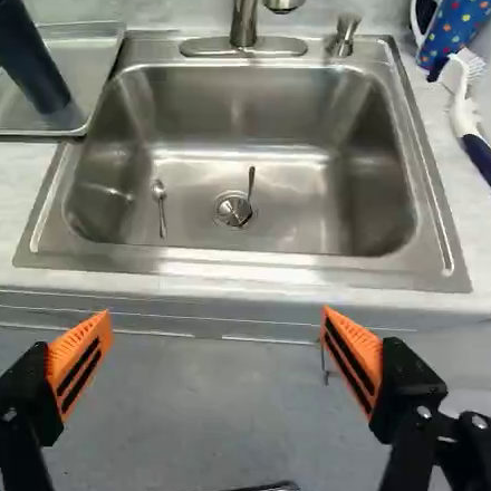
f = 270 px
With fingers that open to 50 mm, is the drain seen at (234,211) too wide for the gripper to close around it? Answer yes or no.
yes
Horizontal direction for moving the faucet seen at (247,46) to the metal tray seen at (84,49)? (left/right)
left
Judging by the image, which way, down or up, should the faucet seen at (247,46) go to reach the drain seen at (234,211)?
down
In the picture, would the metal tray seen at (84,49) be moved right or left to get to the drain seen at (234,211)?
right
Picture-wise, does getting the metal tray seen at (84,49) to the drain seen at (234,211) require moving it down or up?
down
